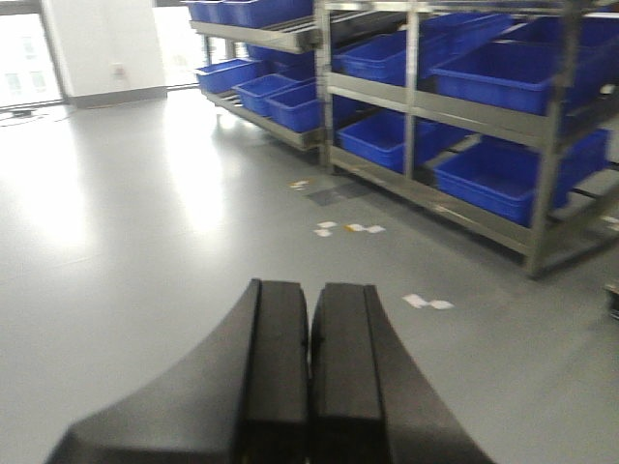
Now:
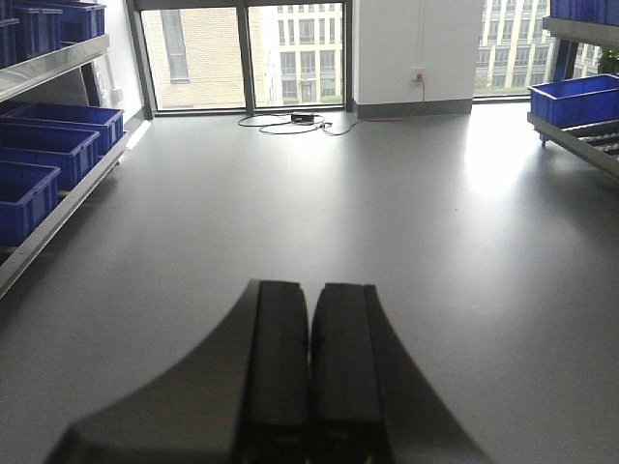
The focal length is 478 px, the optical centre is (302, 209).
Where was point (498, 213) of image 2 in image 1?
hidden
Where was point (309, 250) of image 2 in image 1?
[253, 215]
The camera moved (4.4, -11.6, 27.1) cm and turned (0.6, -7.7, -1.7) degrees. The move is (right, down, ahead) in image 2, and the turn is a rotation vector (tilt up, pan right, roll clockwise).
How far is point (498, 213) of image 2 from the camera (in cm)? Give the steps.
In image 1: hidden, so can't triangulate
Depth by eye ≈ 210.0 cm
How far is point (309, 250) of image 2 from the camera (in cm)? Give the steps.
In image 1: (253, 215)
Lens distortion: small
Corrected for the turn = (253, 215) rotated by (-0.6, 7.7, 1.7) degrees = (317, 219)
Parallax in y = 219 − 250 = -31 px
Pixels from centre = 219 − 209 = 10 px
Depth = (focal length × move down − pixels from centre × move ahead) / parallax = (478 × (-11.6) − 10 × 27.1) / (-31) = (-5544.8 − 271) / (-31) = -5815.8 / (-31) = 187.6 cm
